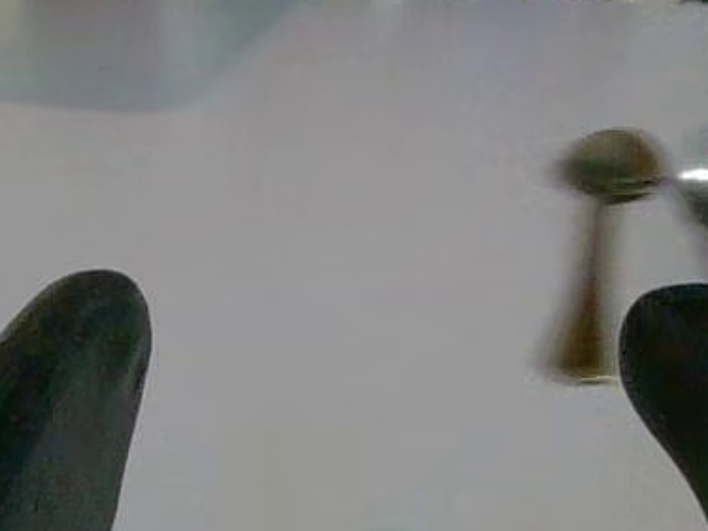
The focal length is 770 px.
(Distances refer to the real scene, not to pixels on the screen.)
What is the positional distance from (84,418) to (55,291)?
18 mm

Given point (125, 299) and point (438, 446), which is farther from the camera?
point (438, 446)

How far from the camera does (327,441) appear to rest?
176mm

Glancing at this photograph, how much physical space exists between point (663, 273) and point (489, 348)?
0.253 feet

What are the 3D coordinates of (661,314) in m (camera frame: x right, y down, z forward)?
(0.037, 0.006, 0.093)

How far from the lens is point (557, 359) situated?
0.672ft

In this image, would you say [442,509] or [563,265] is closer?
[442,509]

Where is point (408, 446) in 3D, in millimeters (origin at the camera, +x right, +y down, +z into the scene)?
(13, 42, 176)

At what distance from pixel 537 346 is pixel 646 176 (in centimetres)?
13.9

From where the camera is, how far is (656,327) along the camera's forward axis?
3.69 inches

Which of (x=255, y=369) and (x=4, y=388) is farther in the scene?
(x=255, y=369)

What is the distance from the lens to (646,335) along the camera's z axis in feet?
0.31

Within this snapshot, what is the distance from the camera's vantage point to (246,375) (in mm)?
194

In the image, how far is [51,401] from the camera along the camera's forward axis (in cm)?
6.9

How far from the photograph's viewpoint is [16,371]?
0.07m

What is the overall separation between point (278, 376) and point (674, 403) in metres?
0.12

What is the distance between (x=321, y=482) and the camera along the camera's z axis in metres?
0.17
